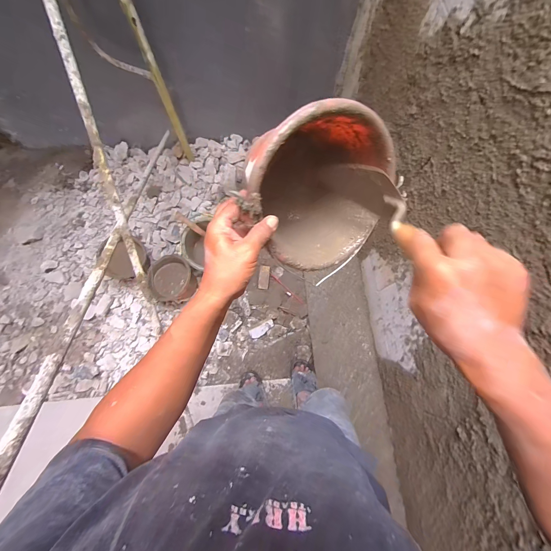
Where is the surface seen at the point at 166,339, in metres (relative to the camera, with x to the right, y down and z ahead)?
(-0.136, 0.079, 0.344)

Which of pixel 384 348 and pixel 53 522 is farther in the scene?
pixel 384 348

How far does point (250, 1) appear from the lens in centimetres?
118.8

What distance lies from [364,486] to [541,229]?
1.869ft

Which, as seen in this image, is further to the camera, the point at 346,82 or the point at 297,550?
the point at 346,82

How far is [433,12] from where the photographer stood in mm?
794

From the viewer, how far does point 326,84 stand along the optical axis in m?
1.48

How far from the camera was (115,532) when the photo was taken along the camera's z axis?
0.21 meters

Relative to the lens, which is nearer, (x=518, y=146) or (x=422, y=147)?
(x=518, y=146)

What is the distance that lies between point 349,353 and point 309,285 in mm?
407

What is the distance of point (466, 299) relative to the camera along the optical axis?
24.8 cm

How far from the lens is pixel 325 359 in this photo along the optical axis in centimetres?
143.3

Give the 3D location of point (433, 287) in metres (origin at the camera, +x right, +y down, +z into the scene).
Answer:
(0.152, 0.012, 0.266)

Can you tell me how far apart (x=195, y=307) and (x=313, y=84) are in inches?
62.51

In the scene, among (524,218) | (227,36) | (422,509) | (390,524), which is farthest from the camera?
(227,36)

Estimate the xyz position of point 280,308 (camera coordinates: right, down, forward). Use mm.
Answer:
(27, 191, 1575)

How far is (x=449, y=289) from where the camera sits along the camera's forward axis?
25.5 cm

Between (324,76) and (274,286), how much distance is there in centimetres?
115.0

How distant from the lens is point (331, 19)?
124.1 cm

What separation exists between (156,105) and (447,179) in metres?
1.74

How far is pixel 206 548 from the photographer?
0.20 metres

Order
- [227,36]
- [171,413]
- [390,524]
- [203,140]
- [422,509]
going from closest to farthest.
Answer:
[390,524], [171,413], [422,509], [227,36], [203,140]

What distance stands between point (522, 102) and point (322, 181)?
0.43m
